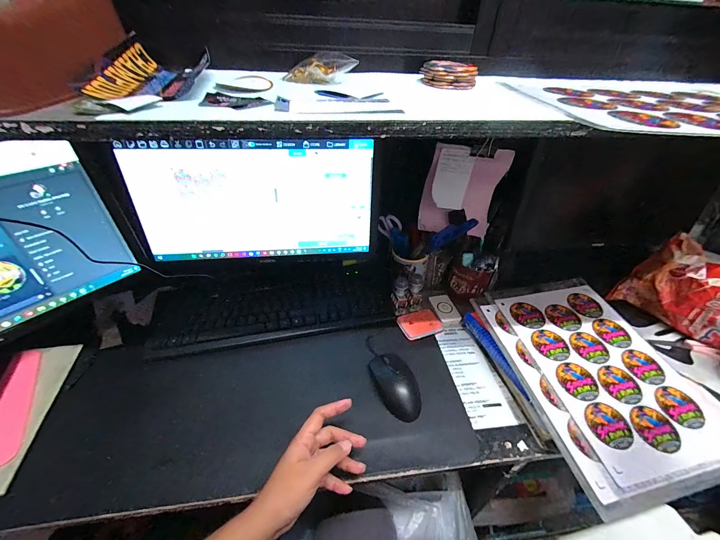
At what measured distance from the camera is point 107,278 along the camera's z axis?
1.744 feet

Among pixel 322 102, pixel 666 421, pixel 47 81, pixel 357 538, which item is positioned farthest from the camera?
pixel 357 538

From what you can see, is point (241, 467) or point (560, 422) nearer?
point (560, 422)

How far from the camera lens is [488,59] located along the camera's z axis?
0.463m

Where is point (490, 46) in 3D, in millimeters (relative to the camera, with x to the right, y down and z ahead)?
(195, -333, 452)

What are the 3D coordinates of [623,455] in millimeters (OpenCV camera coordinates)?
(343, 242, 396)

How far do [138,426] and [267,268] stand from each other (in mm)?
326

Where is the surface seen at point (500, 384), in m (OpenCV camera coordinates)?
(0.237, 0.194, 0.514)

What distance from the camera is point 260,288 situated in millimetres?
599

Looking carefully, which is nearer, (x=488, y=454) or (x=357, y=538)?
(x=488, y=454)

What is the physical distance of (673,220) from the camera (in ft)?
2.223

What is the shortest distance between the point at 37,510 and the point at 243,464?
0.818ft

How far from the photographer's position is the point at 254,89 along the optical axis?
33.7cm

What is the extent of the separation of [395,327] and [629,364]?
37.8 cm

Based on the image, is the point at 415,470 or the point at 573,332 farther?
the point at 573,332

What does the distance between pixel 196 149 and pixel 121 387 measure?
15.93 inches

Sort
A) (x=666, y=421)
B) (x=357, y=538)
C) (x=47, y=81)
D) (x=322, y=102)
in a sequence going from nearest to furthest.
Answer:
1. (x=322, y=102)
2. (x=47, y=81)
3. (x=666, y=421)
4. (x=357, y=538)

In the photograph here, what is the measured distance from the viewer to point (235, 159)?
50.7cm

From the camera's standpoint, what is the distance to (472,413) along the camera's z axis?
0.474 metres

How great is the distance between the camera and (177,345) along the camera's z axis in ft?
1.780

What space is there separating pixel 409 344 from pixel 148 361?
46.1 centimetres

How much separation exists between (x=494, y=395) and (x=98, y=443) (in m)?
0.611

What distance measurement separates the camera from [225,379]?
1.807 ft
